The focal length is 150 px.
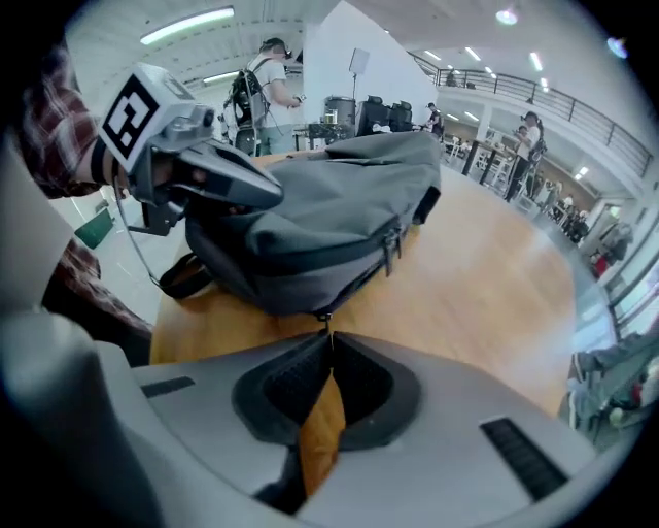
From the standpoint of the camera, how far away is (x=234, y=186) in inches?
4.62

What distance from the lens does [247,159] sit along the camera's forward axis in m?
0.150

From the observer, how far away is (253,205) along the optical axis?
0.143 m

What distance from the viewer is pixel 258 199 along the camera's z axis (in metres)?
0.141

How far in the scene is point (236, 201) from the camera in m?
0.130

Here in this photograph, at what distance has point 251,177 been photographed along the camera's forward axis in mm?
126

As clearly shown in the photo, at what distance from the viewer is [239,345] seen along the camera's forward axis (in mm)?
135

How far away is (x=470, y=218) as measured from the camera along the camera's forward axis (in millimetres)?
292
